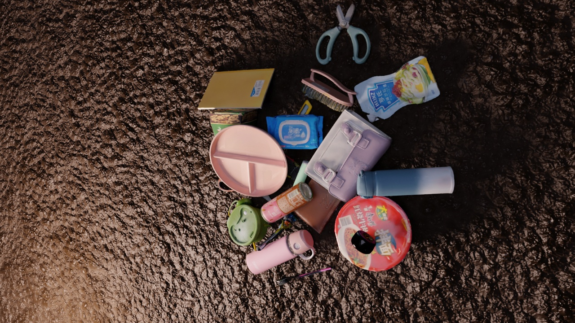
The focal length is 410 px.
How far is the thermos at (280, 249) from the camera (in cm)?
116.2
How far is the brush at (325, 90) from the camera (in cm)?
107.6
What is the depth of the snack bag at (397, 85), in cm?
102.1
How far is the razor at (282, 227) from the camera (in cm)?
115.2
